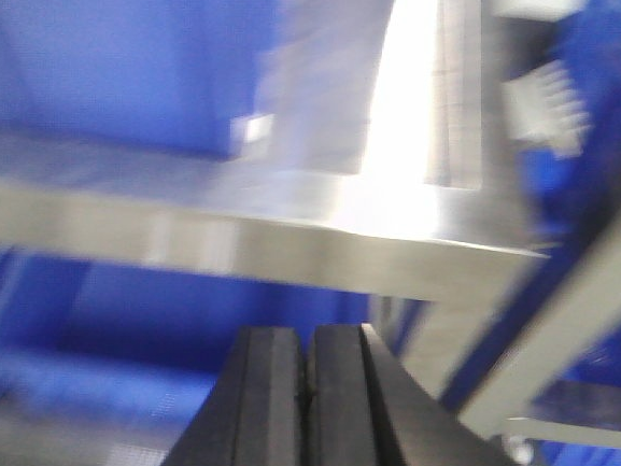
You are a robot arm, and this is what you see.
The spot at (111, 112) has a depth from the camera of 11.1 inches.
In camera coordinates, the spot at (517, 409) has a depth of 16.5 inches.
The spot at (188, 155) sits 11.5 inches from the camera.
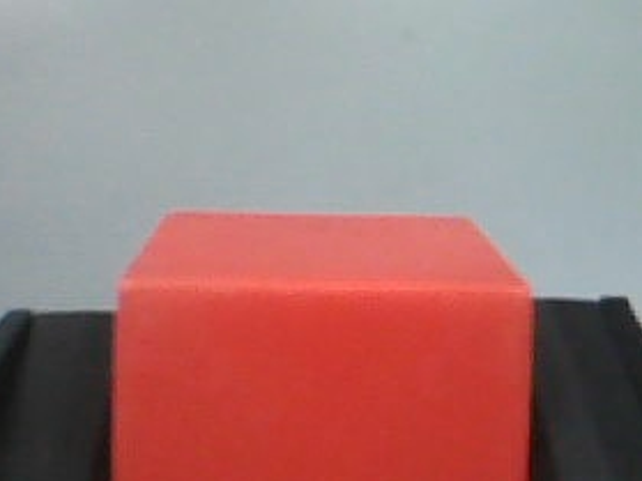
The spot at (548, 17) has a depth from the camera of 50.1 inches.
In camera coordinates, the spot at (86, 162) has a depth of 47.5 inches.
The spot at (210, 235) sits 4.6 inches from the camera.
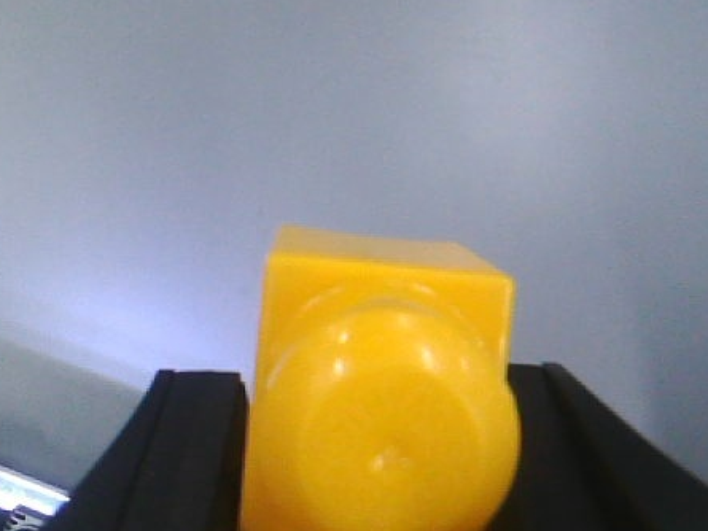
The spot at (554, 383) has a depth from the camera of 4.6 inches.
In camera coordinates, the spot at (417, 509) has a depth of 4.0 inches.
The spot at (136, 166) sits 45.2 inches from the camera.
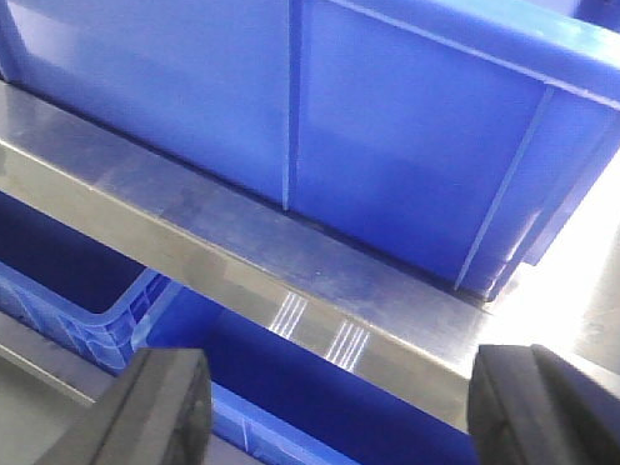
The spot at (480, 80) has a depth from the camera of 8.7 inches.
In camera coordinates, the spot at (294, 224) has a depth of 12.9 inches.
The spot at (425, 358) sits 11.5 inches from the camera.
